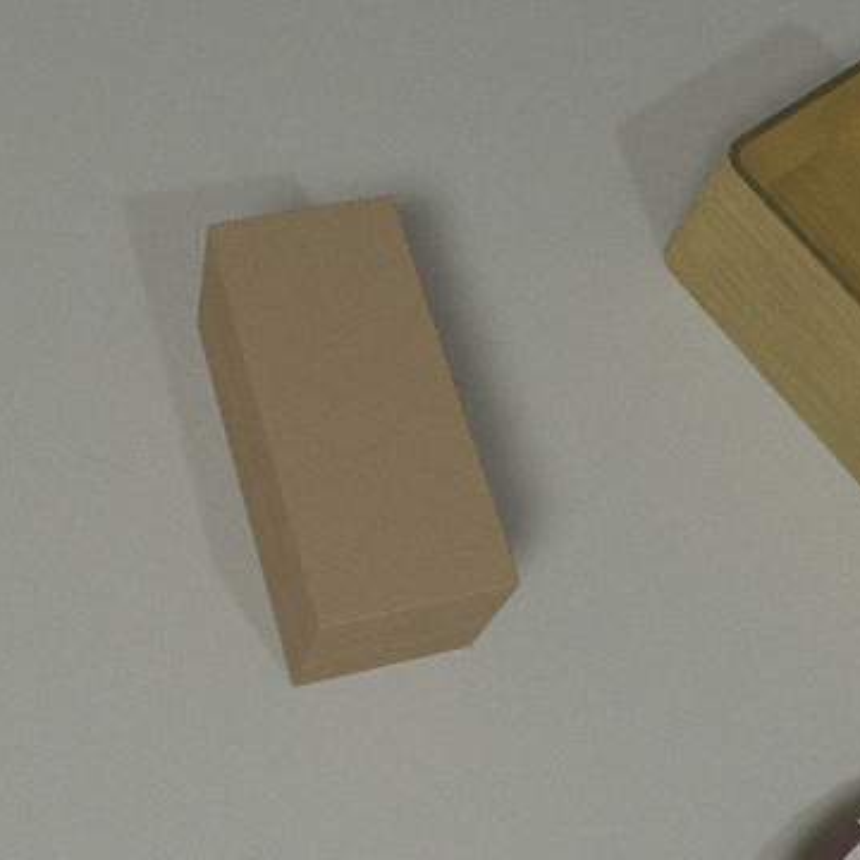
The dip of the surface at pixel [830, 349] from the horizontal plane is 90°.
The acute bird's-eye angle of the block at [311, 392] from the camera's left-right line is 73°.
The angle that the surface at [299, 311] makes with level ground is 0°.
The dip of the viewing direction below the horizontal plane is 63°.
